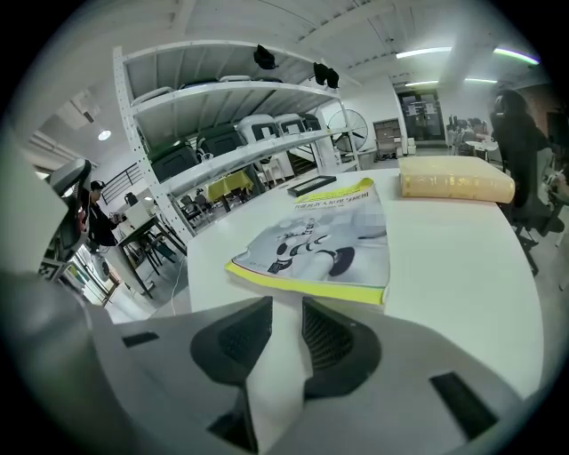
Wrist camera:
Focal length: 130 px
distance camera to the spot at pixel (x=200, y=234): 50.9 cm
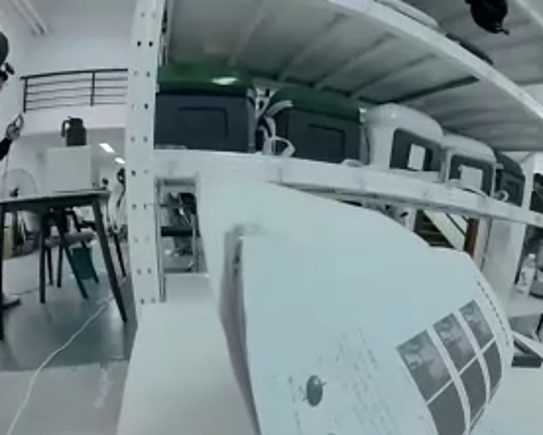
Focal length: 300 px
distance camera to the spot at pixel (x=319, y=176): 64.2 cm
